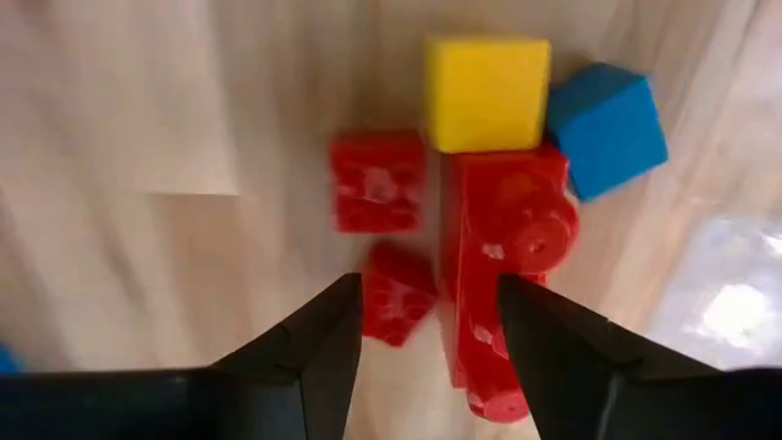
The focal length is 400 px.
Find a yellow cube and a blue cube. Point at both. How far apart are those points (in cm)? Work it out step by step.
Yellow cube: pixel (486, 86), depth ≈ 10.7 cm
Blue cube: pixel (604, 121), depth ≈ 11.6 cm
Difference across the image ≈ 3.7 cm
Depth difference = 11.6 - 10.7 = 0.9 cm
Total distance = √(difference across the image² + depth difference²) = √(3.7² + 0.9²) = 3.8 cm
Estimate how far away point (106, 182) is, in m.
0.145
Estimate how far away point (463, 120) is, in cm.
11.1
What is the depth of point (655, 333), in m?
0.206
